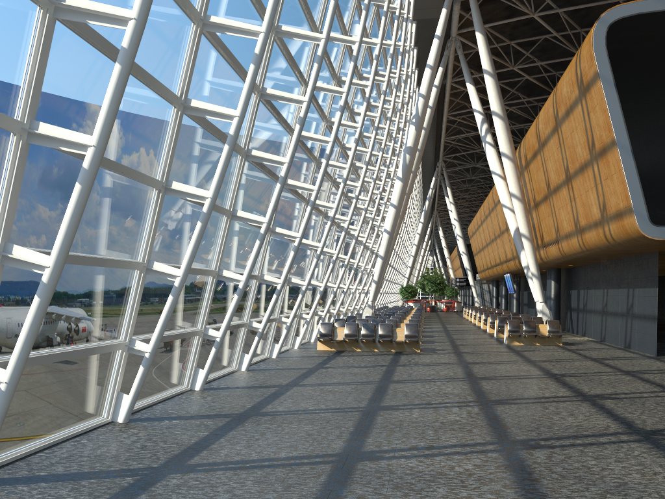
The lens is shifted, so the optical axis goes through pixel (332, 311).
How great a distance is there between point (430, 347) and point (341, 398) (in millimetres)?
10004

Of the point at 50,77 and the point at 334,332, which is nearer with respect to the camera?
the point at 50,77

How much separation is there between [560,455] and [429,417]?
2245 millimetres

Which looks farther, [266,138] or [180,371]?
[266,138]

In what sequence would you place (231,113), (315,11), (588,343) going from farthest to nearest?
(588,343), (315,11), (231,113)

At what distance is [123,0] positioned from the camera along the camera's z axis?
604 cm

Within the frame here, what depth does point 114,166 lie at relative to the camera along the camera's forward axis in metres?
6.52

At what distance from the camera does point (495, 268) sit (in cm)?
3999

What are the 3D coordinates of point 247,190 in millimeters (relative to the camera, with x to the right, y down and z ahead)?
(-1648, -2364, 11133)

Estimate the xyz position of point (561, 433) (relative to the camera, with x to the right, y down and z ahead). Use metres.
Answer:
(2.94, 1.57, 7.37)

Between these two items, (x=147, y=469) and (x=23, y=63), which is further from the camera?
(x=147, y=469)

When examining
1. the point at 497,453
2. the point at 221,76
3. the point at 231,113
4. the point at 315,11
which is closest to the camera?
the point at 497,453

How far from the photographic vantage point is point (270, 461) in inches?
240

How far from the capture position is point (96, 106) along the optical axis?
19.9ft

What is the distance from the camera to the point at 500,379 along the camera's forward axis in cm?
1208

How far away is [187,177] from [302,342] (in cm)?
1257

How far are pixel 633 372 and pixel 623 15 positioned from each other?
8196mm

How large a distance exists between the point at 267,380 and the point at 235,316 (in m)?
1.63

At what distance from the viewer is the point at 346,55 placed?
15986 millimetres

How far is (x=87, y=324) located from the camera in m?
6.95

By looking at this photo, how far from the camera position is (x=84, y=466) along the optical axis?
593 centimetres

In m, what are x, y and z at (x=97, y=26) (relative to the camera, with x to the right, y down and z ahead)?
(-2.36, -2.86, 5.76)

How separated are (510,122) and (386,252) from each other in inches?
1267
